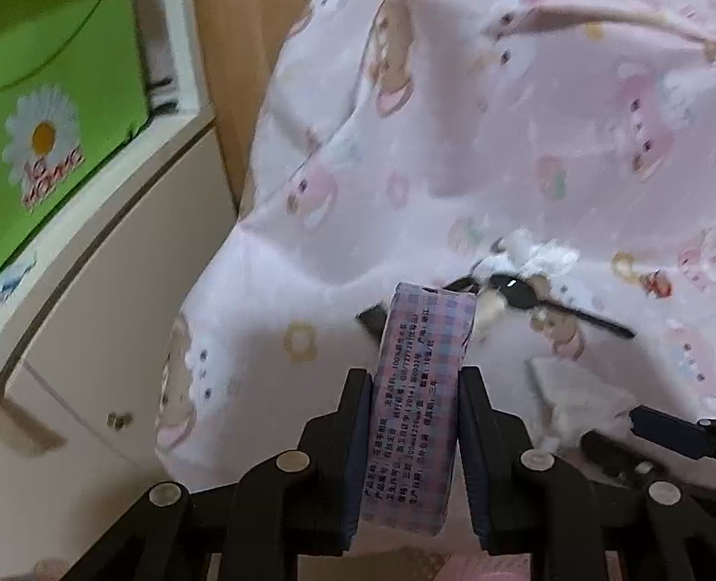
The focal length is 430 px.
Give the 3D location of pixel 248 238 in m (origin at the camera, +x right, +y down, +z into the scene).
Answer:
(-0.078, -0.036, 0.294)

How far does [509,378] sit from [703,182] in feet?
0.717

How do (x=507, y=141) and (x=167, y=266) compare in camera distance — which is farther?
(x=167, y=266)

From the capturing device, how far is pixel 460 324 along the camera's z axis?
120mm

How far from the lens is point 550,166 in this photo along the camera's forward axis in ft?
0.877

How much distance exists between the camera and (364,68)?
0.789 feet

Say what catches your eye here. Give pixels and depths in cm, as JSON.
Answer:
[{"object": "lilac plaid tissue pack", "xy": [422, 404], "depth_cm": 11.0}]

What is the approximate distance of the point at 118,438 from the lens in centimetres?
44.7

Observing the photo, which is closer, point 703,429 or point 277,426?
point 703,429

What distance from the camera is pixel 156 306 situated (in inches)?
20.24

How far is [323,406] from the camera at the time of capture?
24.8 cm

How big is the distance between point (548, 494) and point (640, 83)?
0.888ft

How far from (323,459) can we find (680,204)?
1.064ft

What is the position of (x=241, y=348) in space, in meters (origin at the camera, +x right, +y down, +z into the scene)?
(-0.078, 0.038, 0.273)

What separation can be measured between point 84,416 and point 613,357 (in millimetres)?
510

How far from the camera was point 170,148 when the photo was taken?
1.596 ft

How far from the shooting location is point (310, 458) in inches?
3.23

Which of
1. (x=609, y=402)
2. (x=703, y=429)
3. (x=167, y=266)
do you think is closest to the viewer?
(x=703, y=429)
